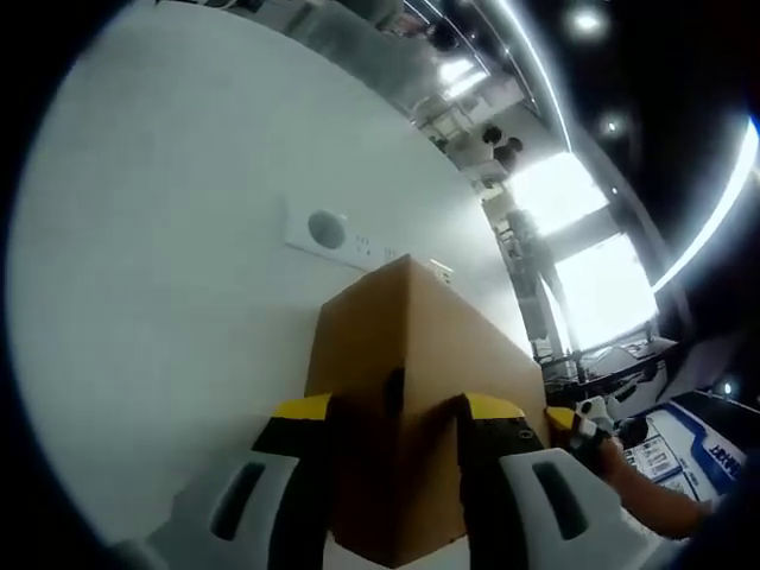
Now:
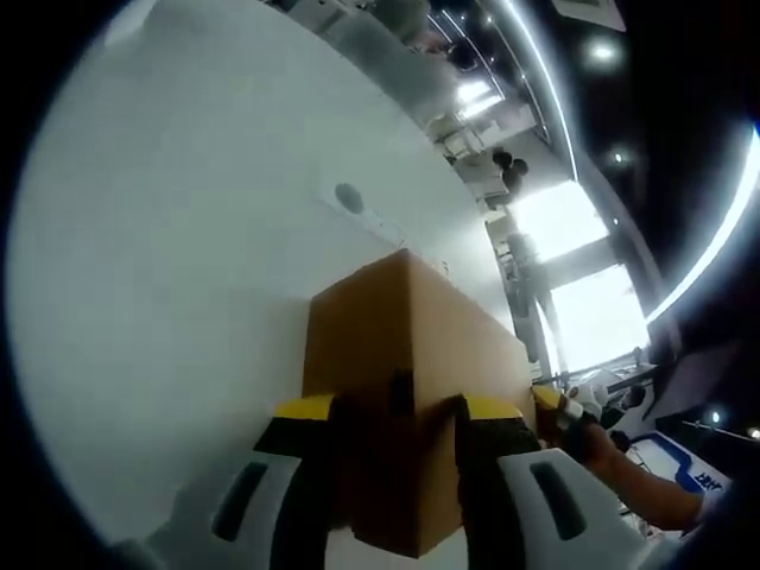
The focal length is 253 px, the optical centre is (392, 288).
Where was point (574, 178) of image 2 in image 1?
[568, 149]
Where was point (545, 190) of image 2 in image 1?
[540, 163]
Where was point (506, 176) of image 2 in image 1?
[500, 154]
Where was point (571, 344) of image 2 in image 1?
[580, 321]
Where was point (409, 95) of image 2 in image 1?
[390, 81]
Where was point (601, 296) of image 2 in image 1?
[606, 266]
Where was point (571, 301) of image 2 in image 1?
[577, 274]
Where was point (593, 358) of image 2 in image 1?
[603, 334]
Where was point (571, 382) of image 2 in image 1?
[584, 361]
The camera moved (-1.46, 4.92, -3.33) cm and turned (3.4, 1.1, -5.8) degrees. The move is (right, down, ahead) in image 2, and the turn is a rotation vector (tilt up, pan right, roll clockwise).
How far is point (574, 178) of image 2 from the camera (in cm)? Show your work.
In image 1: (568, 149)
Lens distortion: too large to triangulate
Depth by eye: about 399.9 cm
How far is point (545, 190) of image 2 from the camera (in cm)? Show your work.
In image 1: (540, 163)
Lens distortion: too large to triangulate
Depth by eye: about 424.1 cm
